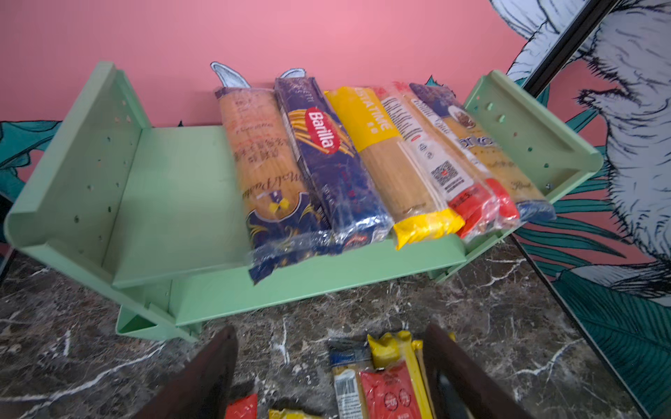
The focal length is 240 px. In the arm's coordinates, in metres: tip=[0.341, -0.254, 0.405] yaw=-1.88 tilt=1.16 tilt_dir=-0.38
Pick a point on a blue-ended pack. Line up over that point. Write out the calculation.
Blue-ended pack: pixel (261, 163)
Where the gripper would land: (291, 393)
Error right in the image ≈ -0.057 m
Error up in the image ≈ 0.165 m
Image right, in the arm's axes = (cos(yaw), sin(yaw)) = (cos(-1.88), sin(-1.88)) = (-0.304, -0.953)
Image up, in the arm's axes = (-sin(yaw), cos(yaw)) = (0.953, -0.304)
Move = error right × image right + error up × image up = -0.057 × (-0.304, -0.953) + 0.165 × (0.953, -0.304) = (0.175, 0.004) m
Target = tip + move = (0.341, -0.254) + (0.175, 0.004) = (0.516, -0.250) m
Length of the move = √(0.175² + 0.004²) = 0.175 m
Lined up already (within 0.02 m)? 0.175 ≥ 0.02, so no
